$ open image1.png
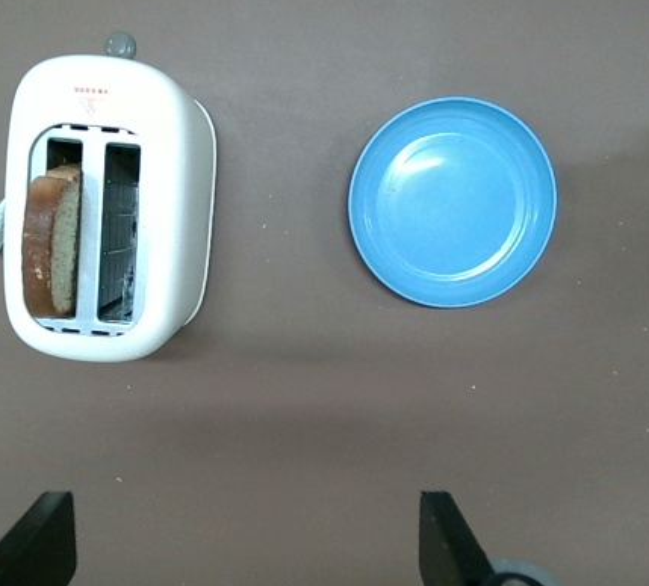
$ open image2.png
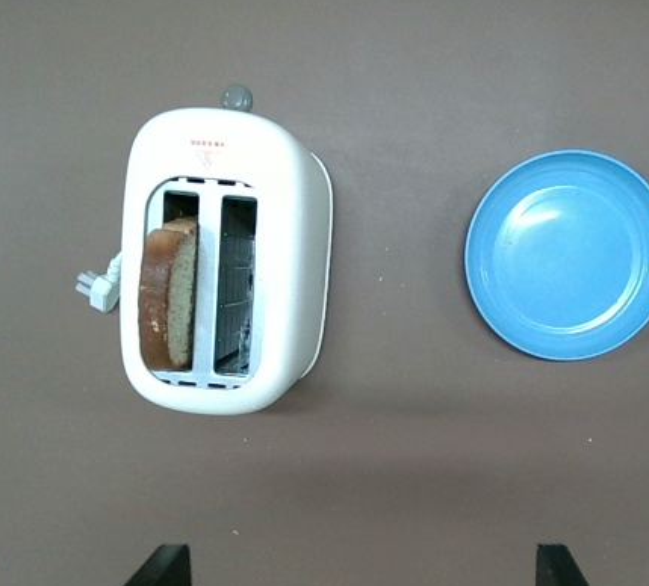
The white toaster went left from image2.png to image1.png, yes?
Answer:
yes
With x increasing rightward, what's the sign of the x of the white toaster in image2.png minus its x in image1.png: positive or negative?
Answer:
positive
